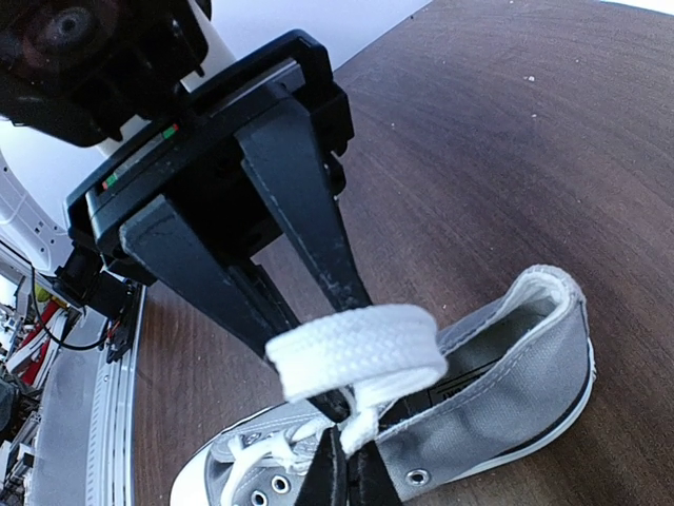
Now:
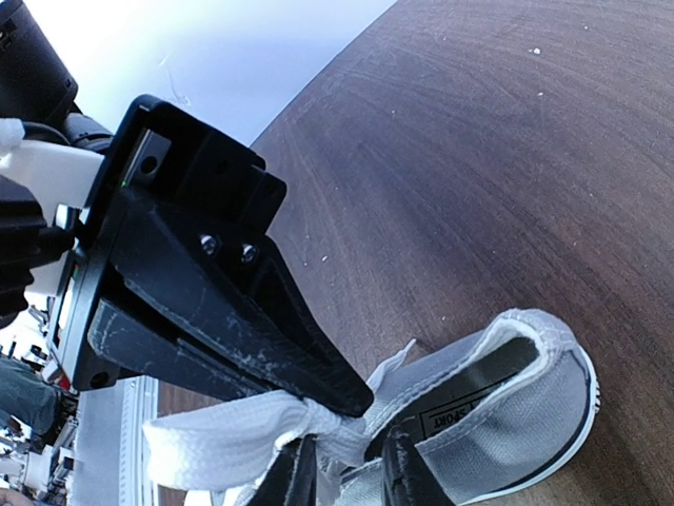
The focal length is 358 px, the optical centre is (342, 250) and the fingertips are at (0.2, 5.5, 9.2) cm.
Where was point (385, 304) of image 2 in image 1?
[386, 295]
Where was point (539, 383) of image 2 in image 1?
[558, 328]
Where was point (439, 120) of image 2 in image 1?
[438, 134]
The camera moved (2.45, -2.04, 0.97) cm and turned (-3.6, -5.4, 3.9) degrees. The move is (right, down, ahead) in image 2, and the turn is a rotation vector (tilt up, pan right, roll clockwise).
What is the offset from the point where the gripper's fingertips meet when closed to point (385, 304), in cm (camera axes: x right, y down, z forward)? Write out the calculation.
Same point in image 1: (386, 295)
Lens distortion: small
Without the rotation = (386, 295) rotated by (3.6, 5.4, -3.9) degrees = (423, 269)
Parallax in x = 423 − 385 = 38 px
Pixels from centre = 423 − 342 = 81 px
Depth = (focal length × move right − pixels from centre × move ahead) ÷ parallax = (358 × 2.45 − 81 × 0.97) ÷ 38 = (877.1 − 78.57) ÷ 38 = 798.53 ÷ 38 = 21.0 cm
Right of the camera = (x − centre x) × depth ÷ focal length = (385 − 342) × 21.0 ÷ 358 = 2.5 cm
Down from the camera = (y − centre y) × depth ÷ focal length = (304 − 250) × 21.0 ÷ 358 = 3.2 cm
Offset = (right, down, depth) − fingertips = (2.5, 3.2, 21.0) − (0.2, 5.5, 9.2) = (2.3, -2.3, 11.8) cm
Between the fingers? no
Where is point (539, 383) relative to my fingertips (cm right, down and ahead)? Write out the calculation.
Same point in image 1: (558, 328)
Lens distortion: too large to triangulate
Estimated depth ≈ 7.6 cm
Right of the camera ≈ 5.0 cm
Down from the camera ≈ 3.3 cm
Offset = (right, down, depth) − fingertips = (5.0, 3.3, 7.6) − (0.2, 5.5, 9.2) = (4.8, -2.2, -1.6) cm
Between the fingers? no
